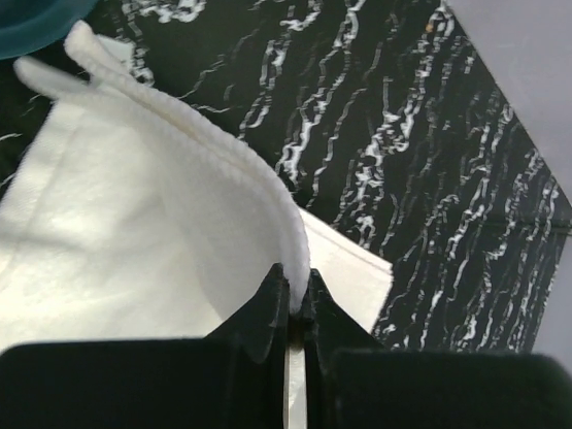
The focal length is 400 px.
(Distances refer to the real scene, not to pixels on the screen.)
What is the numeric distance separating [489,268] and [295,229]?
2.002 feet

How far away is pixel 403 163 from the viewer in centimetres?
50.0

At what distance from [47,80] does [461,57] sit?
1.656 feet

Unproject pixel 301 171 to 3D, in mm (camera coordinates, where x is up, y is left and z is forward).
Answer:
(43, -16, 410)

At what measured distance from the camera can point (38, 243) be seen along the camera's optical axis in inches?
11.17

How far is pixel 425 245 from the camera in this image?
1.774 ft

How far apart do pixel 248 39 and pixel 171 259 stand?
0.20 metres

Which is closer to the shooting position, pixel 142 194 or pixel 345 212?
pixel 142 194

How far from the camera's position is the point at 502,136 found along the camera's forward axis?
24.99 inches

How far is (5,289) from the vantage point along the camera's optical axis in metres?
0.27

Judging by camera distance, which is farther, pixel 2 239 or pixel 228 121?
pixel 228 121

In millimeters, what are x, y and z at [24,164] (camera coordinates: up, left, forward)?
(33, 175, 275)

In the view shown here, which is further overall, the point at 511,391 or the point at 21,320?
the point at 21,320

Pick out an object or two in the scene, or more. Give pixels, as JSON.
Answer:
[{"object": "towel", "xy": [179, 159]}]

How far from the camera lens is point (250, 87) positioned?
369 mm

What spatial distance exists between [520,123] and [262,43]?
1.689ft

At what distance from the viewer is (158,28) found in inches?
12.57

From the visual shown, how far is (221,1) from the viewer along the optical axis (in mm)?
346
